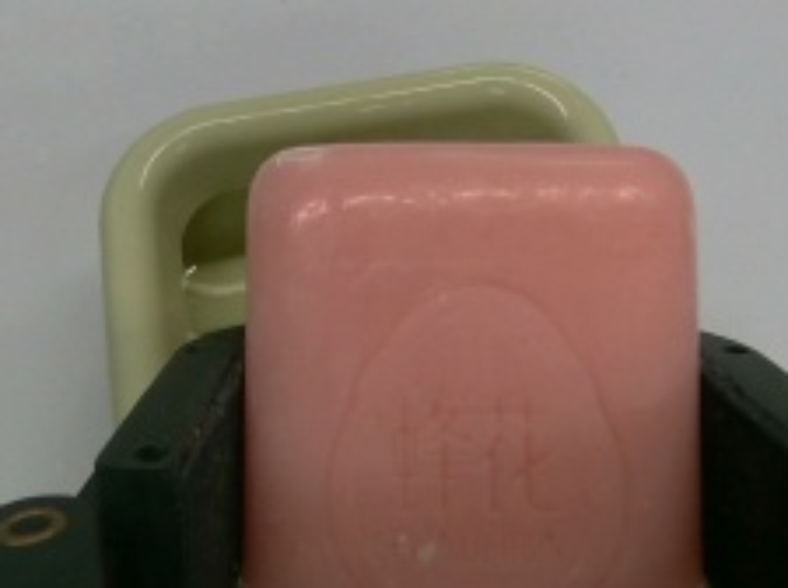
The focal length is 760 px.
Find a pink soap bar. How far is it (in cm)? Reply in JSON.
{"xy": [474, 575], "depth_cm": 7.1}
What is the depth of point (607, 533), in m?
0.072
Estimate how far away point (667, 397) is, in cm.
7.5
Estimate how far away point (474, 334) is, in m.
0.073
